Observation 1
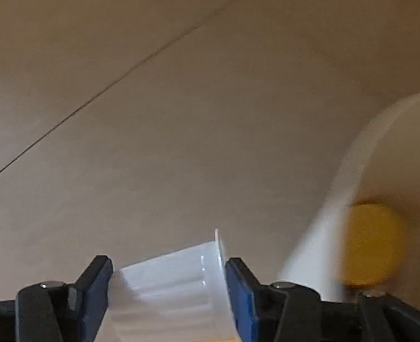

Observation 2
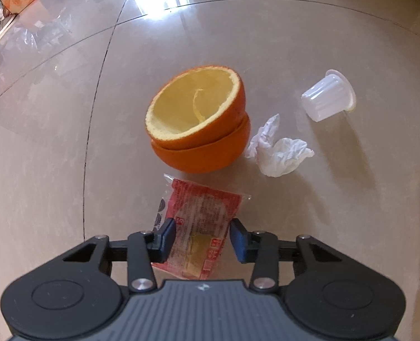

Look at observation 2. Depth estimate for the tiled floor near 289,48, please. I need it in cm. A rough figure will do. 22 cm
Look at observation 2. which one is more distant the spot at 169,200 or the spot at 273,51 The spot at 273,51
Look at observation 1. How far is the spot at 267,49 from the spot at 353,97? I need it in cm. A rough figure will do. 13 cm
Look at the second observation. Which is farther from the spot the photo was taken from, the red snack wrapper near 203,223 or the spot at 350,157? The spot at 350,157
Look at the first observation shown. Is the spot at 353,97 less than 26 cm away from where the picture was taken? No
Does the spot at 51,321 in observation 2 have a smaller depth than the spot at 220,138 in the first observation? Yes
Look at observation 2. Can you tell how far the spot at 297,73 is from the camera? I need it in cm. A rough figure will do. 21 cm
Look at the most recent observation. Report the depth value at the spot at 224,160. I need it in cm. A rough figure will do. 15 cm
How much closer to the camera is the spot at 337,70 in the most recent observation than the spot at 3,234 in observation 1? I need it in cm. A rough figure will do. 25 cm
